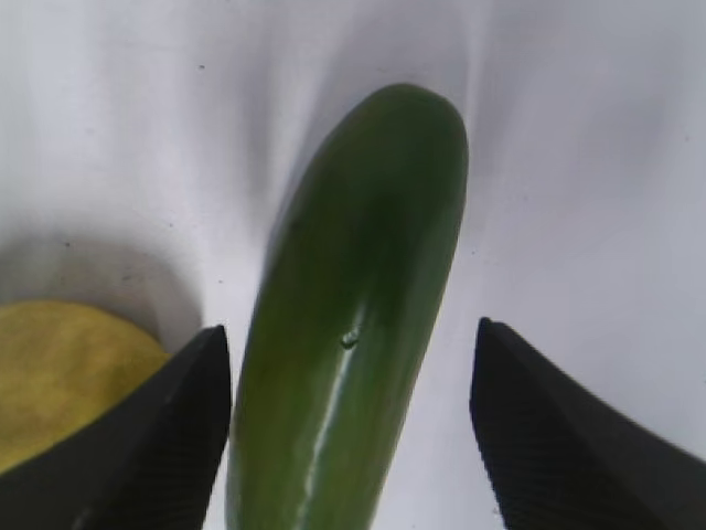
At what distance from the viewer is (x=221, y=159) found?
14.7 cm

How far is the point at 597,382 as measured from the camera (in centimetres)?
17.8

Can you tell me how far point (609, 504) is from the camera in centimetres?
6.2

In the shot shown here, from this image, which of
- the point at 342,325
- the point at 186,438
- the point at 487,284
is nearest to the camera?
the point at 186,438

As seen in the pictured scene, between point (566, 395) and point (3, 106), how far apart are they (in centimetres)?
14.8

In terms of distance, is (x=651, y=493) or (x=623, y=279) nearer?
(x=651, y=493)

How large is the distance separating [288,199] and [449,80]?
2.11 inches

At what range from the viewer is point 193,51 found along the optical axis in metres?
0.136

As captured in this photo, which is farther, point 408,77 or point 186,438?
point 408,77

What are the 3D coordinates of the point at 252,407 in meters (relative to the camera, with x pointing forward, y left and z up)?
(0.137, 0.026, -0.041)

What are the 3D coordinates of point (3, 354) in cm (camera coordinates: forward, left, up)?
(12.4, 8.0, -2.5)

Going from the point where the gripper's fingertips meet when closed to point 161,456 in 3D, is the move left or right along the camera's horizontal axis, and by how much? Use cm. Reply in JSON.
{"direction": "left", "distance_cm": 2.7}

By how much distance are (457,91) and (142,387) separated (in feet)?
0.337

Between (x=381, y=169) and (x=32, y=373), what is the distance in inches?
3.51

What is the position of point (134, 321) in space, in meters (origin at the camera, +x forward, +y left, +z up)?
(0.164, 0.067, -0.023)

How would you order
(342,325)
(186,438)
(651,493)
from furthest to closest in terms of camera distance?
(342,325), (186,438), (651,493)

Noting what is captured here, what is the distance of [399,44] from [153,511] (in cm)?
11.4

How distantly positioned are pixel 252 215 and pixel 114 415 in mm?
79

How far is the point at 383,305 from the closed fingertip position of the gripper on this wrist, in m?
0.014

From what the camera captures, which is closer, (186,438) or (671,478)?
(671,478)

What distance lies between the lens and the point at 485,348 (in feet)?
0.351

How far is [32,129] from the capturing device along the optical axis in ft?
0.469

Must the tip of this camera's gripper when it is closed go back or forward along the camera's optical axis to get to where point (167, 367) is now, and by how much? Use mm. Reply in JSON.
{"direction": "back", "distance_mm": 25}

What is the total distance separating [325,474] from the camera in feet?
0.433

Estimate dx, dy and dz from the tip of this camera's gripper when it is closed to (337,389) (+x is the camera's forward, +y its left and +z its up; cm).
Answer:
(0.4, 0.3, -0.8)

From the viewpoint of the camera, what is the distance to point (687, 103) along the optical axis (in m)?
0.144

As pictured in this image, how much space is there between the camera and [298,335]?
0.128 metres
